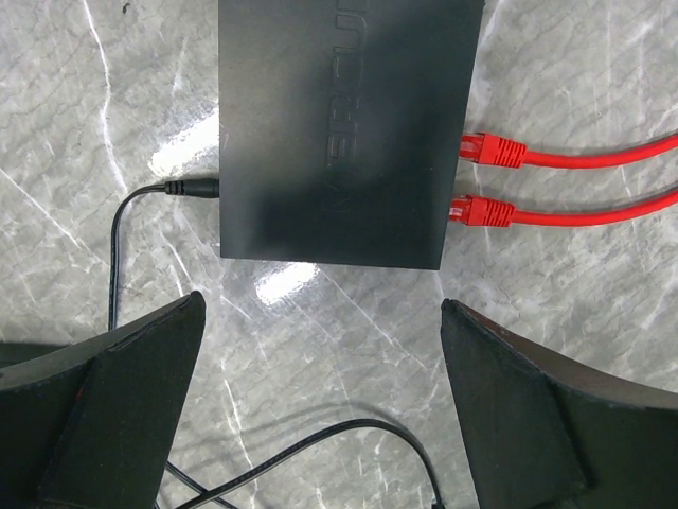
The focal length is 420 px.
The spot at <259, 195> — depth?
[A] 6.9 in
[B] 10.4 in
A
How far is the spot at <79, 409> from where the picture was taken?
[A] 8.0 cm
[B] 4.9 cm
A
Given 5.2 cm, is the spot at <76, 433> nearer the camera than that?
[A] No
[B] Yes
A
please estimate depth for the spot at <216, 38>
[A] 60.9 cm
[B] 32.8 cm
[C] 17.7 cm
C
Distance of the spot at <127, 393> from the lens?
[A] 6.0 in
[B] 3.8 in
B
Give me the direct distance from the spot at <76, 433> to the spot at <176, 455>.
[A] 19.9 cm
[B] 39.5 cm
A
